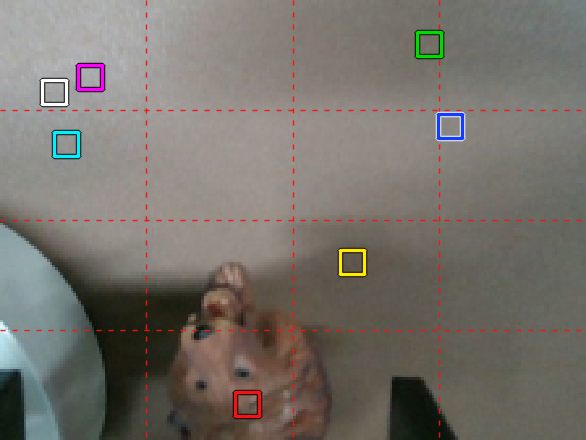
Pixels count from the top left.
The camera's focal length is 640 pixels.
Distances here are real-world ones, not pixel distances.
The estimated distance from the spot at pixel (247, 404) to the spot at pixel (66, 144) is 0.094 m.
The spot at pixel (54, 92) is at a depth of 0.168 m.
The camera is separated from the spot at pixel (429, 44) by 0.165 m.
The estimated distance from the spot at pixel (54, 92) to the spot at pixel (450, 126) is 0.108 m.
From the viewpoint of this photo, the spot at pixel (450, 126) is 0.171 m away.
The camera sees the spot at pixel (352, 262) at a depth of 0.182 m.
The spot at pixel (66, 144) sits 0.172 m from the camera.
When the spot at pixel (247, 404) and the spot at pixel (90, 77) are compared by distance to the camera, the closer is the spot at pixel (247, 404).
